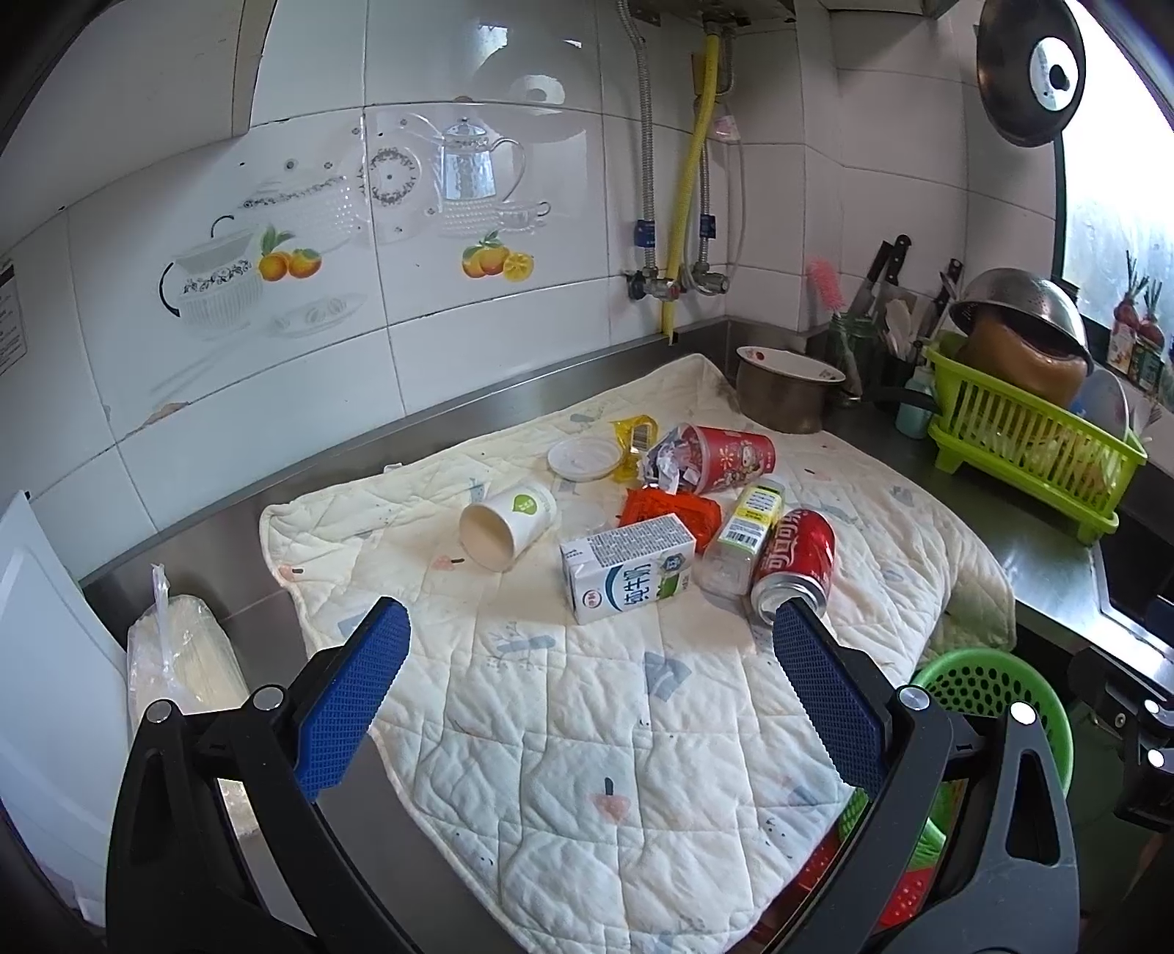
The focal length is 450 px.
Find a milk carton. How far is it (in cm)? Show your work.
Position in the image: (628, 577)
Endpoints: (567, 586), (695, 545)
Apparent size = sqrt((695 - 567)^2 + (586 - 545)^2) = 134 px
True size: about 11.1 cm
Distance from the camera = focal length * true size / apparent size = 450 * 11.1 / 134 = 37.3 cm
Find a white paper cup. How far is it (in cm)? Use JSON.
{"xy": [507, 518], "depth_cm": 40.3}
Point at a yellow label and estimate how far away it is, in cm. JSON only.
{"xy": [742, 536], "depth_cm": 37.8}
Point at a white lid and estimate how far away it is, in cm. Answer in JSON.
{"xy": [584, 459], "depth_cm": 58.5}
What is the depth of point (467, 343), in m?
0.504
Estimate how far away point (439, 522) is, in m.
0.494
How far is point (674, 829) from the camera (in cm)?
21.8
